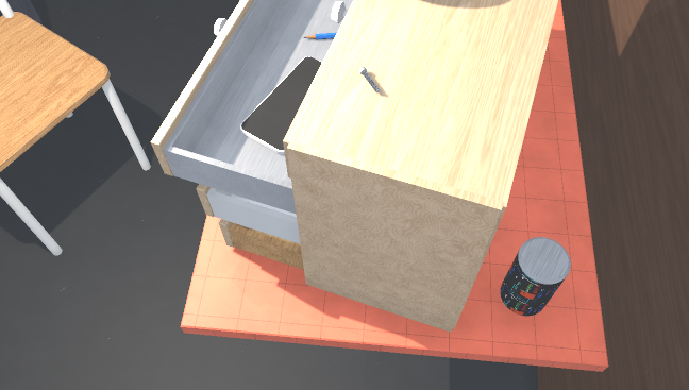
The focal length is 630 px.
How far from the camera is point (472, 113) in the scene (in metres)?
0.650

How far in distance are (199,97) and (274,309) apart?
0.317 m

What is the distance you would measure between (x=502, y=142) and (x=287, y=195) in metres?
0.258

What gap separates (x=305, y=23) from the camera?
947 mm

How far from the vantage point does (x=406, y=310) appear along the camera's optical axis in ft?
2.869

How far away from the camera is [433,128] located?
640 mm

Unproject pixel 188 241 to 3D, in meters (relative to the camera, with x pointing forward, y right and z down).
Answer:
(1.933, -0.478, 0.143)

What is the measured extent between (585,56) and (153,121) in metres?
1.406

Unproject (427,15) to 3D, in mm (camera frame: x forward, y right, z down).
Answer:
(724, 96, -207)

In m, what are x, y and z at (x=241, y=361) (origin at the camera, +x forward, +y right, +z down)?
(1.743, -0.283, 0.459)

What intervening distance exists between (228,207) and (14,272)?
1.356 m

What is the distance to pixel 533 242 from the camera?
820mm

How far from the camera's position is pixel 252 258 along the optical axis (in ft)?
3.097

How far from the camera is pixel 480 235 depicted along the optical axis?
0.641m

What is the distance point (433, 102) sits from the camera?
0.658 meters

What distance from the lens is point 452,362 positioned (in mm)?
1740
